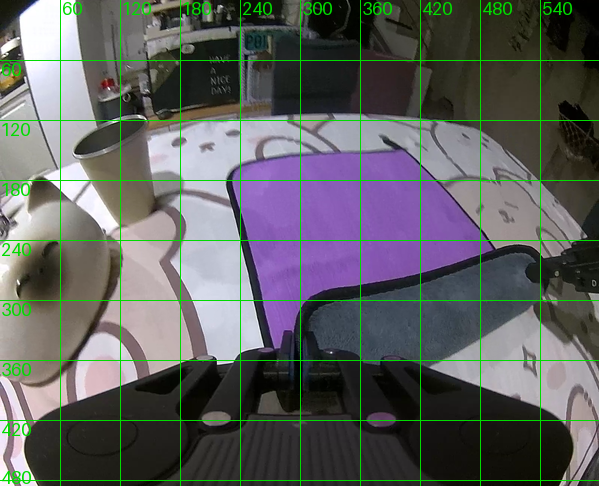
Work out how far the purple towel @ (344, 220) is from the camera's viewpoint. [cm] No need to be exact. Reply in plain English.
In this image, the depth of the purple towel @ (344, 220) is roughly 29 centimetres.
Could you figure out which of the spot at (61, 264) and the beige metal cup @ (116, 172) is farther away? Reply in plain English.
Of the two, the spot at (61, 264) and the beige metal cup @ (116, 172), the farther is the beige metal cup @ (116, 172).
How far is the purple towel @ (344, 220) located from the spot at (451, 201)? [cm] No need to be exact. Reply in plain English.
As the crow flies, the purple towel @ (344, 220) to the spot at (451, 201) is 18 centimetres.
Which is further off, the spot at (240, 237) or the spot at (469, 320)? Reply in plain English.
From the camera's viewpoint, the farther of the spot at (240, 237) and the spot at (469, 320) is the spot at (240, 237).
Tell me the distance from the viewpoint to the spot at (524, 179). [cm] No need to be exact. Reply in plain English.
The range from the camera to the spot at (524, 179) is 45 centimetres.
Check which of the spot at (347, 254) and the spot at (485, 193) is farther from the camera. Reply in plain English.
Of the spot at (347, 254) and the spot at (485, 193), the one sitting further away is the spot at (485, 193).
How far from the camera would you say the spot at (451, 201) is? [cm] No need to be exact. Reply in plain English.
The camera sees the spot at (451, 201) at a depth of 34 centimetres.
